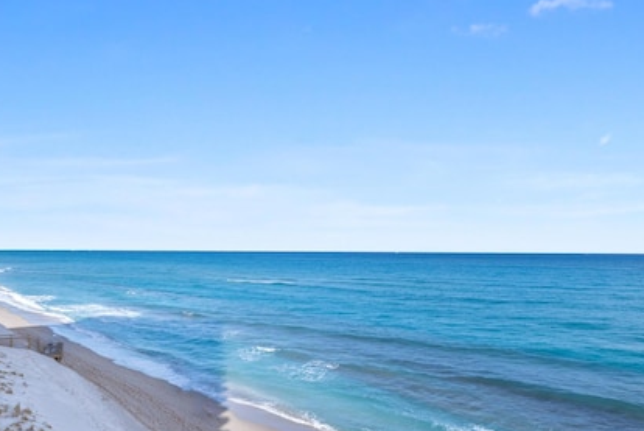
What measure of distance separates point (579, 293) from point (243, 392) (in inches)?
1967

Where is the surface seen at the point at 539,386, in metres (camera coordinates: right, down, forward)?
(7.75, 6.26, 19.76)

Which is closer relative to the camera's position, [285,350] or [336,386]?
[336,386]

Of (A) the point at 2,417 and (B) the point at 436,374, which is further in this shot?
(B) the point at 436,374

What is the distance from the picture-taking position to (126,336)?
1078 inches

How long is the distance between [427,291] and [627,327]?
22362 millimetres

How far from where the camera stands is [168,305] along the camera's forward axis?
41.5 meters

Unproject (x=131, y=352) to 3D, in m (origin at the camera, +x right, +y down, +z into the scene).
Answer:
(-9.03, 6.50, 23.48)

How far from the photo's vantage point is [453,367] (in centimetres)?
2201

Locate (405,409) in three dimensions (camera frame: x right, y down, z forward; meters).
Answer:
(2.56, 6.11, 16.44)

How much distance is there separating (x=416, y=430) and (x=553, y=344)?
52.8ft

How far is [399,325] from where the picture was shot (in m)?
32.6

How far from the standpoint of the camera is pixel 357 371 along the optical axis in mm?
21122

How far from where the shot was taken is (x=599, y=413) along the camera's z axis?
17.2 meters

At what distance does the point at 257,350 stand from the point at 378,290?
33.2m

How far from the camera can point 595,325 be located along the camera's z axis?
35.0 m

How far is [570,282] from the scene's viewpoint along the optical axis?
74.2 metres

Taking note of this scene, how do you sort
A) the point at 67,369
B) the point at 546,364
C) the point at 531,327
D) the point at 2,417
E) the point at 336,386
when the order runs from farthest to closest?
the point at 531,327
the point at 546,364
the point at 336,386
the point at 67,369
the point at 2,417

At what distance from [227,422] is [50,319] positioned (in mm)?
22885

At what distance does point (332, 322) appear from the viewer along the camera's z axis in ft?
110

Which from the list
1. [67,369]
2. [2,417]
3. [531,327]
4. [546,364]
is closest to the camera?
[2,417]

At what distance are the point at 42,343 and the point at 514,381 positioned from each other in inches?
704
